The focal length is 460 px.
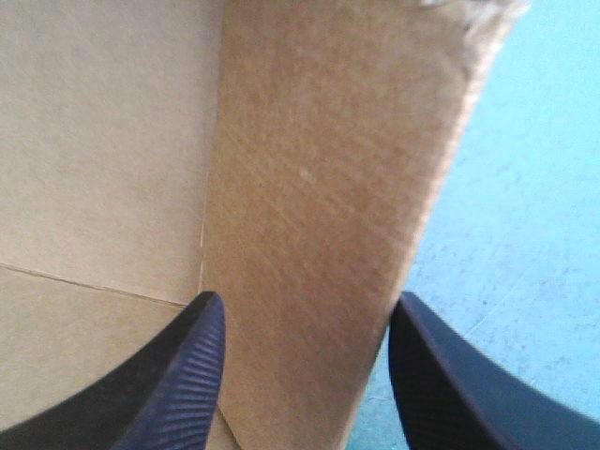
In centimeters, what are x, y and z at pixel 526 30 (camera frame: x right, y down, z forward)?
(12.5, -9.5, 25.8)

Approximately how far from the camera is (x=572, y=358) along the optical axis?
10.01 inches

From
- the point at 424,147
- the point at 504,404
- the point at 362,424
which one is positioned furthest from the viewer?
the point at 362,424

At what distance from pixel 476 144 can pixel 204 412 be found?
0.691ft

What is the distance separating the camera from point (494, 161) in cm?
25.8

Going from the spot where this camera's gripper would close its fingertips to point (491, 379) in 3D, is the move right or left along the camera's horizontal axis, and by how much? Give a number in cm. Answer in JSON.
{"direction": "right", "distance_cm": 3.1}

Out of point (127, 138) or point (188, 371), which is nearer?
point (188, 371)

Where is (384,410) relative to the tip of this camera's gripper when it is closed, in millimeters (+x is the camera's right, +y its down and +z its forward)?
(45, 80, 131)

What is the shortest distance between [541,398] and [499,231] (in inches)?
7.79

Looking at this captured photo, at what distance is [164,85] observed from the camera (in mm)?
192

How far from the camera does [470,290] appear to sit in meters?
0.26

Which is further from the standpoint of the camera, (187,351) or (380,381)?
(380,381)

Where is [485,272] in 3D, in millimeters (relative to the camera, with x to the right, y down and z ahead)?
(102, 38, 256)

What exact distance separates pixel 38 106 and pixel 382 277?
0.17m

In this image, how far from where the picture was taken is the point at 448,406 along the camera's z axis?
79 millimetres

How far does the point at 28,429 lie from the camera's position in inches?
2.48

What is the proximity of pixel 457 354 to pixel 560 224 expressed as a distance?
205 mm

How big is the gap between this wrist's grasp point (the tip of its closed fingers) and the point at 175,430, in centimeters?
4.7

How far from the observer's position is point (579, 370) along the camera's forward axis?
0.25 m

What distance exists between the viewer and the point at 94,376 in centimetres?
19.9

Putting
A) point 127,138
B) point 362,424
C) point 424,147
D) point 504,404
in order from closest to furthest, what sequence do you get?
1. point 504,404
2. point 424,147
3. point 127,138
4. point 362,424

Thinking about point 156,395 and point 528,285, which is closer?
point 156,395

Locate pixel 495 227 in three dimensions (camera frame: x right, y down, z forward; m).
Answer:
(0.108, 0.013, 0.257)

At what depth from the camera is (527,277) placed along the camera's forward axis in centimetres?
25.6

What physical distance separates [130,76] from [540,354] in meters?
0.25

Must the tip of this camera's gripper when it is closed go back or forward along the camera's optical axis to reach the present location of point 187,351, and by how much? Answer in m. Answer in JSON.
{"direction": "back", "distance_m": 0.033}

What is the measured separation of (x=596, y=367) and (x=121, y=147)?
0.27 metres
